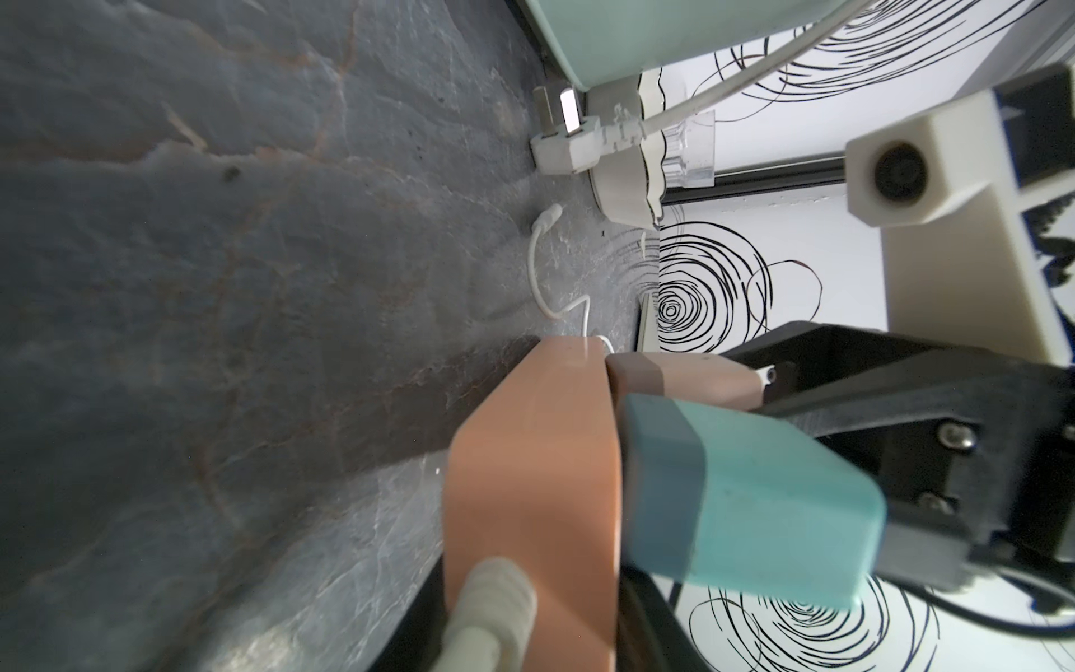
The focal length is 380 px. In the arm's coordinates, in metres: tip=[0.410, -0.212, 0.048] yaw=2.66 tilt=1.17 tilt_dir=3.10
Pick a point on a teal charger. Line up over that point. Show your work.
Teal charger: pixel (752, 512)
Where the gripper would land: (392, 511)
Error right in the picture ~ -0.006 m (measured parallel to the ground, though from here the point appears right of the landing spot)
Error up in the picture ~ 0.023 m
Picture right, in the arm's axes = (cos(yaw), sin(yaw)) = (cos(2.66), sin(2.66)) = (-0.886, 0.463)
Picture up, in the arm's axes = (-sin(yaw), cos(yaw)) = (-0.463, -0.886)
Move = error right * picture right + error up * picture up = -0.006 * (-0.886, 0.463) + 0.023 * (-0.463, -0.886) = (-0.005, -0.023) m
Goal = tip + move = (0.410, -0.212) + (-0.005, -0.023) = (0.405, -0.235) m
Length of the move = sqrt((-0.005)**2 + (-0.023)**2) = 0.024 m
Lined up before moving (within 0.02 m)? 0.024 >= 0.02, so no
